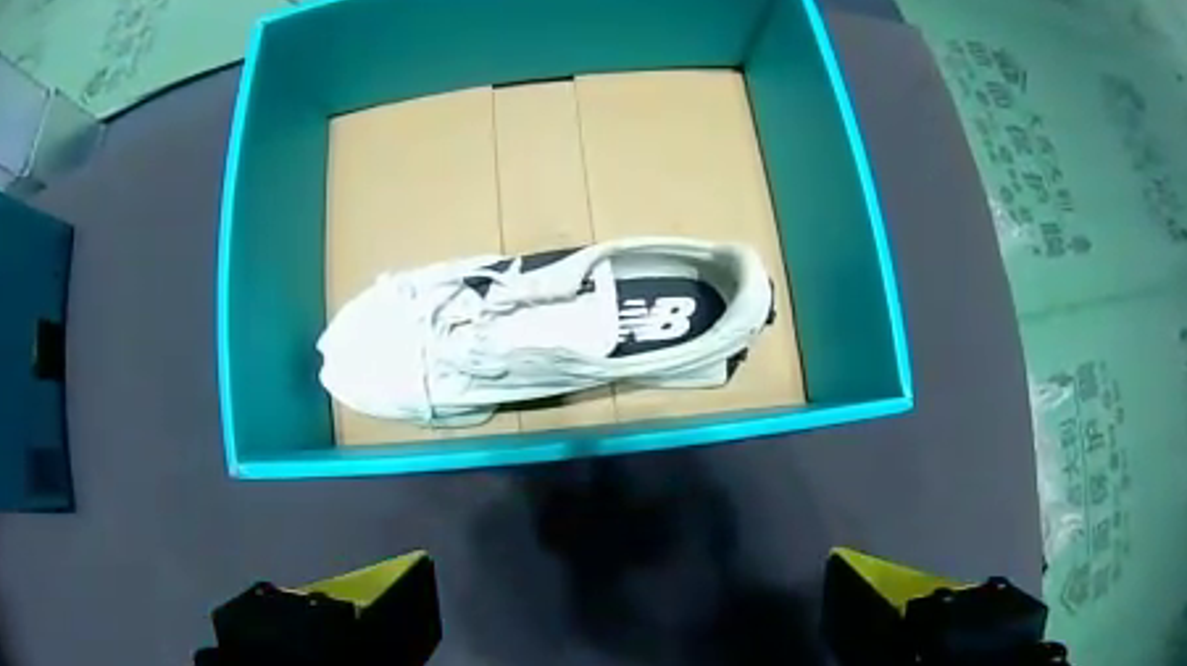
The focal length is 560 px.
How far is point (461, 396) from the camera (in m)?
0.309
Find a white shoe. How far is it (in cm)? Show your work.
Location: (538, 333)
Edges: (535, 262), (555, 395)
Apparent size = sqrt((555 - 535)^2 + (395 - 262)^2) = 134 px
True size: about 7.4 cm
Depth = focal length * true size / apparent size = 560 * 7.4 / 134 = 30.9 cm
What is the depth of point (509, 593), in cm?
37.4
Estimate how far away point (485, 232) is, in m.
0.394
